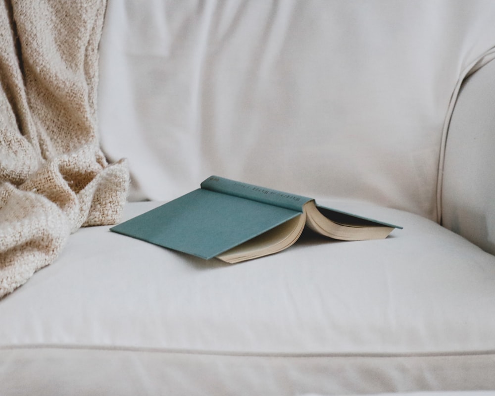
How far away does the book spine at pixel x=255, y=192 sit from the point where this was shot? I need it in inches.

35.8 inches

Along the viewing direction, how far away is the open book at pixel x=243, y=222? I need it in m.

0.853 metres

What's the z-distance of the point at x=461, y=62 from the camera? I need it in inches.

41.3 inches

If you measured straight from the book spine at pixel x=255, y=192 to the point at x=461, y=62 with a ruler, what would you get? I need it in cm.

36.5 centimetres

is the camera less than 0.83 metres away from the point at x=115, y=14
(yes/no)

no

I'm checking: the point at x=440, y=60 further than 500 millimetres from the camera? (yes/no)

yes

